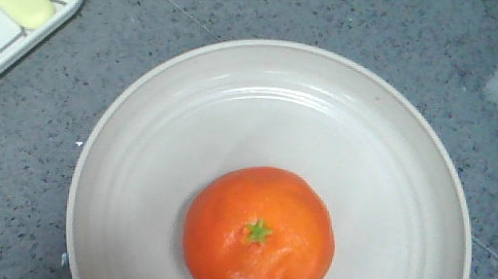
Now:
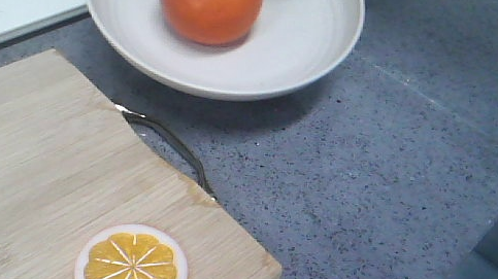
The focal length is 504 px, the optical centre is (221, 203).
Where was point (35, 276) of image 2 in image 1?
out of view
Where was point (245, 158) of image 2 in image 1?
out of view
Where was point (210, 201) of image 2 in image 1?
out of view
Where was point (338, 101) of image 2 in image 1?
hidden
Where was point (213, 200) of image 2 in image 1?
out of view
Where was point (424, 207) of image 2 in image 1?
out of view
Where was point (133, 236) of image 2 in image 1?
out of view
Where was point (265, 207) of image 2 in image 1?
out of view
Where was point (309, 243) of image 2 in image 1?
out of view
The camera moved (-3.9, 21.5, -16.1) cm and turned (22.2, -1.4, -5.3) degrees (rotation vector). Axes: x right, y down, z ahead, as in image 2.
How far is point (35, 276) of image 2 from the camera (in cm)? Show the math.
In image 1: out of view, so can't triangulate
Depth ≈ 26.2 cm
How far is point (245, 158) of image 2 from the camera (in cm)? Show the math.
In image 1: out of view, so can't triangulate
Depth ≈ 35.2 cm
